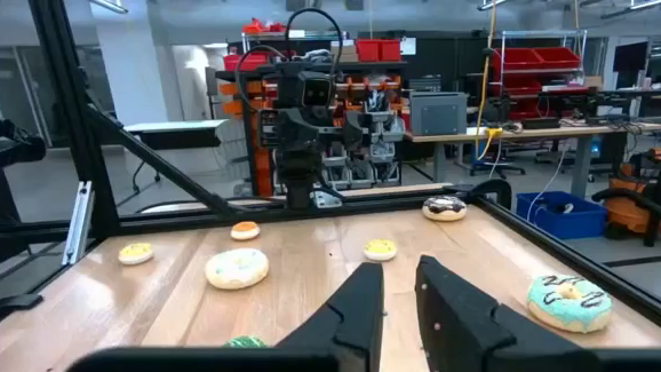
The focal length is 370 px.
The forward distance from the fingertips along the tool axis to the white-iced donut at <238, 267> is 320 millimeters.
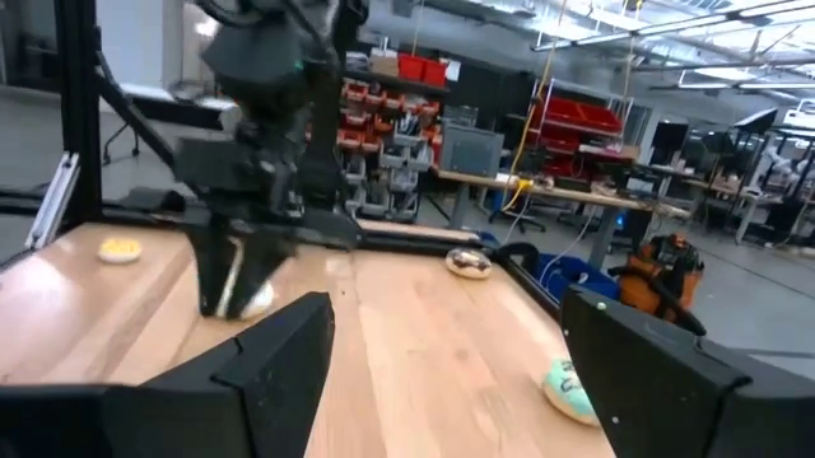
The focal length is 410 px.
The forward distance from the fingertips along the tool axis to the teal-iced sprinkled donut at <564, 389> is 233 millimeters.
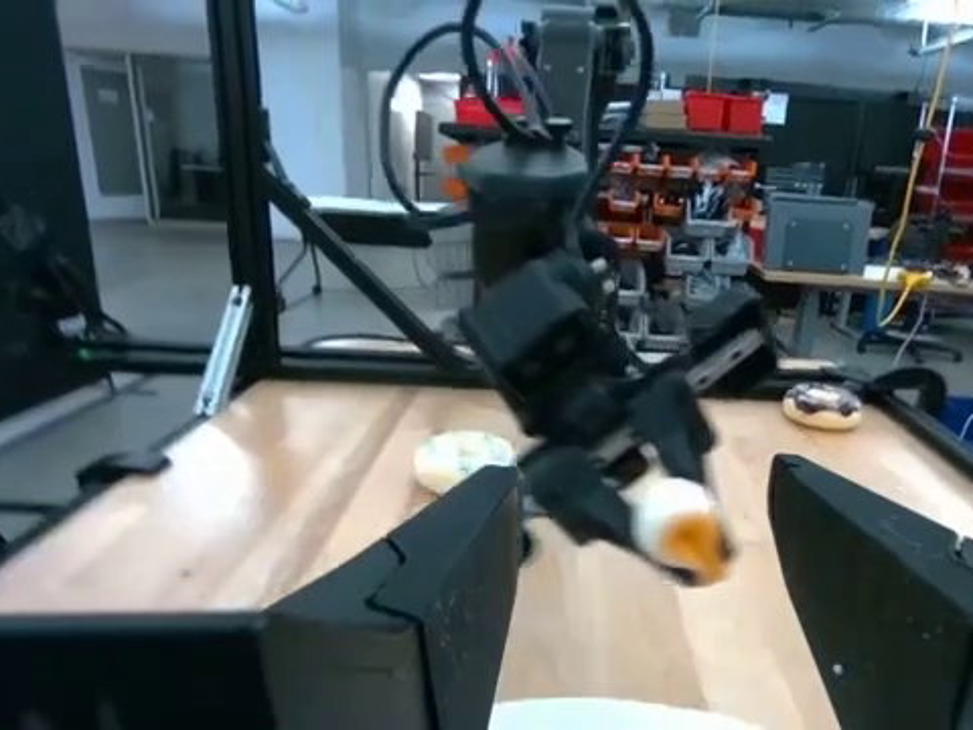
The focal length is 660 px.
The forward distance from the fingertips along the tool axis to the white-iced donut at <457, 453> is 361 millimeters.
